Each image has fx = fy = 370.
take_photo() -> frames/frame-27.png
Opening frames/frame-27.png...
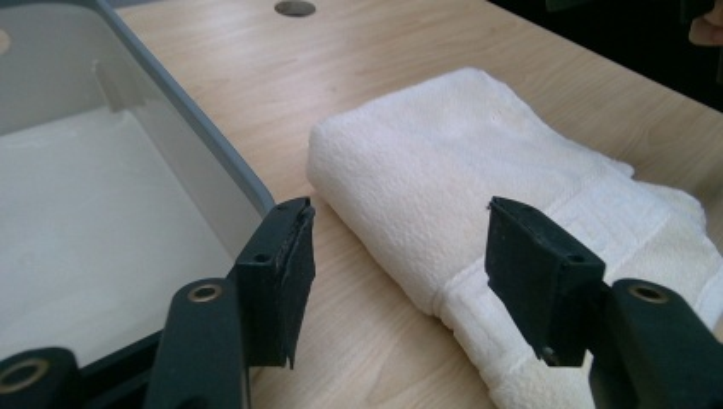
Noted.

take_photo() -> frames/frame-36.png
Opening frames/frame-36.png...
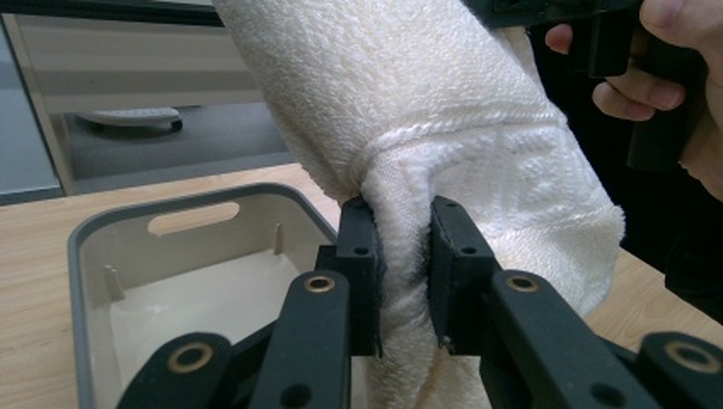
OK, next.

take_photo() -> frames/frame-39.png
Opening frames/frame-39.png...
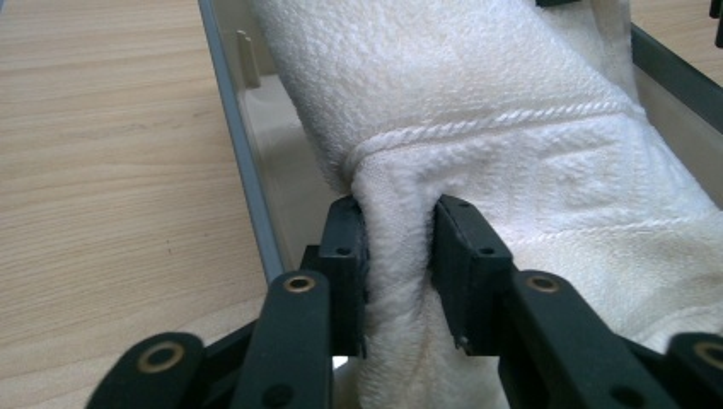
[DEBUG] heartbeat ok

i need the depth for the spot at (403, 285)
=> approx. 94mm
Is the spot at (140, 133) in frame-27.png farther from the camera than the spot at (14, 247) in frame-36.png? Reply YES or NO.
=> NO
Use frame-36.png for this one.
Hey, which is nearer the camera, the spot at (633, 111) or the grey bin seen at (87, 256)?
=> the spot at (633, 111)
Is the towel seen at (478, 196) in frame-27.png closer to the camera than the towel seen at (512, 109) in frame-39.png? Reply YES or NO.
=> NO
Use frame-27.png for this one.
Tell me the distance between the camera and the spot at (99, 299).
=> approx. 190mm
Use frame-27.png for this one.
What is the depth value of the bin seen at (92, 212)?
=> approx. 224mm
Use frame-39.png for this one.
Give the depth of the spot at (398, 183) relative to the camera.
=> approx. 97mm
